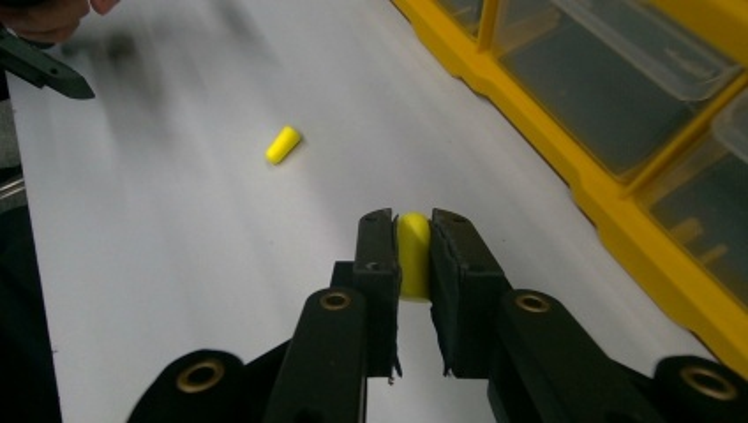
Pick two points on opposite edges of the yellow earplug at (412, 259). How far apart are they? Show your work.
Real size ≈ 2.1 cm
Edges: (412, 212), (412, 300)
Apparent size = 300 − 212 = 88 px
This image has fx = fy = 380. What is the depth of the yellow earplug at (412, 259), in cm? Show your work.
Distance = focal length × real size ÷ apparent size = 380 × 2.1 ÷ 88 = 9.1 cm
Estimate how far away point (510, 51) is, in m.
0.217
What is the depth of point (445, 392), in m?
0.180
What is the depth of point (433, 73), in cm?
27.0
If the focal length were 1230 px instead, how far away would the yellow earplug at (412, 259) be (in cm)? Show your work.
Distance = focal length × real size ÷ apparent size = 1230 × 2.1 ÷ 88 = 29.4 cm
